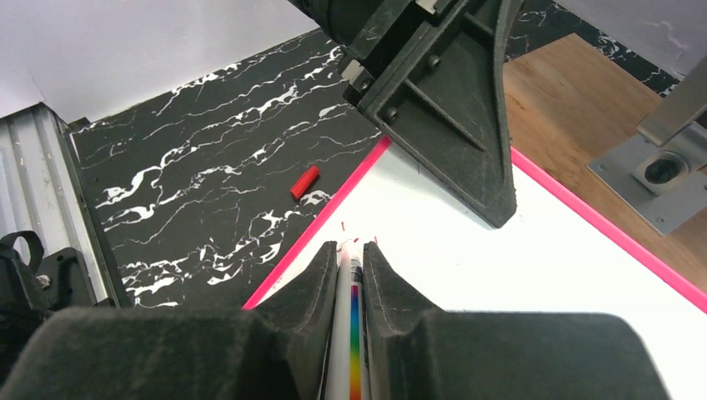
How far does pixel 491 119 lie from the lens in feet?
0.53

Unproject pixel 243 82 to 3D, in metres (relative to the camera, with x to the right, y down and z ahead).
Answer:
(-0.147, -0.161, 0.480)

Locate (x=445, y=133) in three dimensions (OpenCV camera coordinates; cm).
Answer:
(4.2, -3.2, 16.6)

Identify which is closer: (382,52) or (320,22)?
(382,52)

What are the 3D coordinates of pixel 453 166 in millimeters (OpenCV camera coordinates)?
(46, -17, 165)

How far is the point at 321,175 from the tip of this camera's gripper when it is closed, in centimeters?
26.4

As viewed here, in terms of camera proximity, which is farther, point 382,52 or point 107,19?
point 107,19

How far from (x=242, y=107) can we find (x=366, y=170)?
32.3cm

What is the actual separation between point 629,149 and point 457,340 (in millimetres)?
479

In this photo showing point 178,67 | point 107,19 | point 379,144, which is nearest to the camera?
point 379,144

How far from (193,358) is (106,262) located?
0.41 metres

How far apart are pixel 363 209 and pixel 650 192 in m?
0.36

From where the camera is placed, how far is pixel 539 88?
1.482 ft

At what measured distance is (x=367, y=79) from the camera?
16.1 centimetres

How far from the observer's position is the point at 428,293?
172 mm

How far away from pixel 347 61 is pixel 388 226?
0.263 ft

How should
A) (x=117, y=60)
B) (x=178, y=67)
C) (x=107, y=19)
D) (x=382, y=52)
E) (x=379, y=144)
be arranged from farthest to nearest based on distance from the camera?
1. (x=178, y=67)
2. (x=117, y=60)
3. (x=107, y=19)
4. (x=379, y=144)
5. (x=382, y=52)

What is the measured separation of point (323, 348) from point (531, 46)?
0.56m

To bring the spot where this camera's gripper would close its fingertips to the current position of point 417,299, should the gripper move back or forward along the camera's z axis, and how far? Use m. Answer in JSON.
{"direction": "back", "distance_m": 0.063}

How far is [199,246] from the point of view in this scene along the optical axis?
1.204ft

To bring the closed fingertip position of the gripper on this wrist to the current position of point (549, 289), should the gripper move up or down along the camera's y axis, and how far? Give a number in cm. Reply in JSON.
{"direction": "down", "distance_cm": 2.1}

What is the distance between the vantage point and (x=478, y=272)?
169 mm

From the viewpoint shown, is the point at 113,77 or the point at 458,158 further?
the point at 113,77

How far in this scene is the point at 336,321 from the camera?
100 millimetres

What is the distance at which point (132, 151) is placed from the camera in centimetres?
42.6

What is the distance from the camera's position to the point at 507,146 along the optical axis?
160 millimetres

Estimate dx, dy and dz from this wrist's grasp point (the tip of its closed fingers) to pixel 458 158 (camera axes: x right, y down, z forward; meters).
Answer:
(0.056, -0.038, 0.016)
